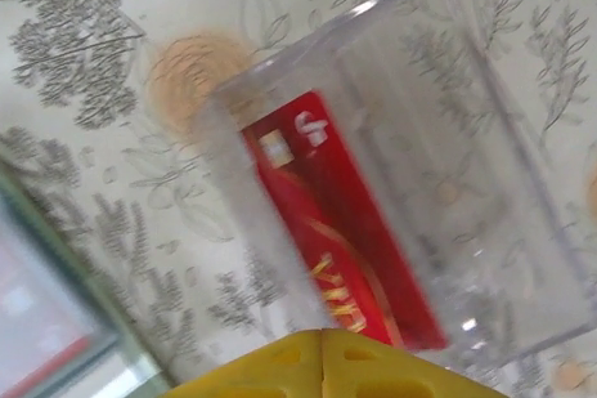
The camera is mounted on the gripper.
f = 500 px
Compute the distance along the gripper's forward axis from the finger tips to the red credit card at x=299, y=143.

It's 6.9 cm.

